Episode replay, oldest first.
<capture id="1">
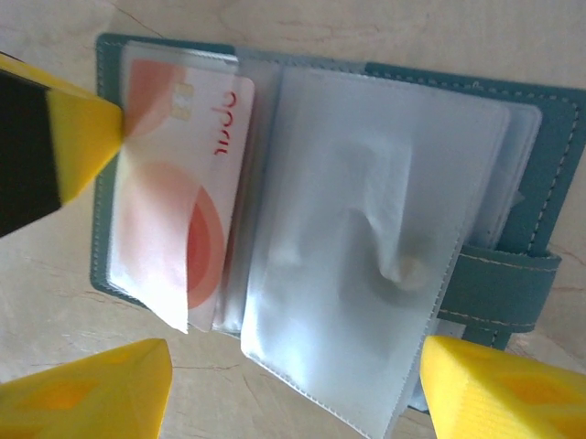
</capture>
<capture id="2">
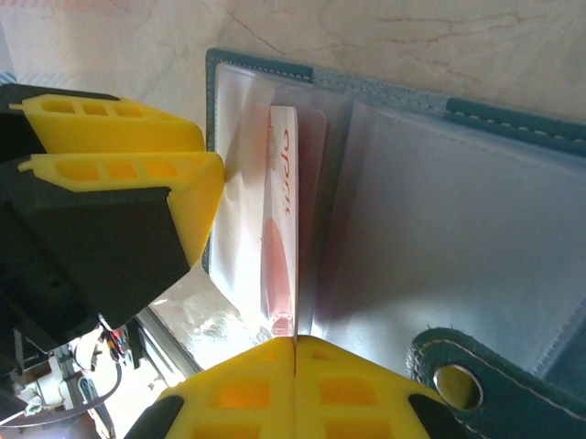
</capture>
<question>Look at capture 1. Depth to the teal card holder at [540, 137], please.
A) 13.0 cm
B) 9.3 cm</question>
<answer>B)</answer>
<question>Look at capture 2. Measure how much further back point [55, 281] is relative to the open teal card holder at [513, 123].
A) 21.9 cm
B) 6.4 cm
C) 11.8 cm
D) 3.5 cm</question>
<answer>D)</answer>
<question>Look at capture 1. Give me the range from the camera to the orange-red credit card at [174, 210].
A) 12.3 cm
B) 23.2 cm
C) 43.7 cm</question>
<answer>A)</answer>
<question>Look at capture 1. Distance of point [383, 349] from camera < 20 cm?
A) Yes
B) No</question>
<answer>A)</answer>
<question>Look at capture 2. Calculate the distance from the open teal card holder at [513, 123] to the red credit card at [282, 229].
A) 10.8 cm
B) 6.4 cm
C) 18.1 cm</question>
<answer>B)</answer>
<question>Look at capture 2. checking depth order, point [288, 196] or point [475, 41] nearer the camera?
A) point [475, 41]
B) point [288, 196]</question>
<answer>A)</answer>
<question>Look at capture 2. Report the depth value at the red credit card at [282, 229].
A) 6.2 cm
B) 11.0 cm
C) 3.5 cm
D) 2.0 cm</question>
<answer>B)</answer>
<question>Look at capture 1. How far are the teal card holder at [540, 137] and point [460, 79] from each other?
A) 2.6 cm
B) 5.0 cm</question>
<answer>A)</answer>
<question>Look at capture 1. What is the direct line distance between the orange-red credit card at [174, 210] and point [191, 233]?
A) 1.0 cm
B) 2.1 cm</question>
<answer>A)</answer>
